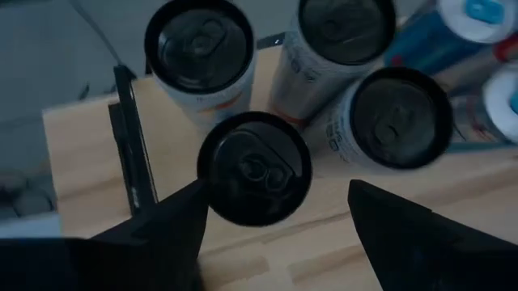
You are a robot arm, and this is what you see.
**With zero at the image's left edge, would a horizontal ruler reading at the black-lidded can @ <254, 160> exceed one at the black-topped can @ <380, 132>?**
no

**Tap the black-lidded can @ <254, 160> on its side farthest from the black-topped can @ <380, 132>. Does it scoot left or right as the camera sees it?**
right

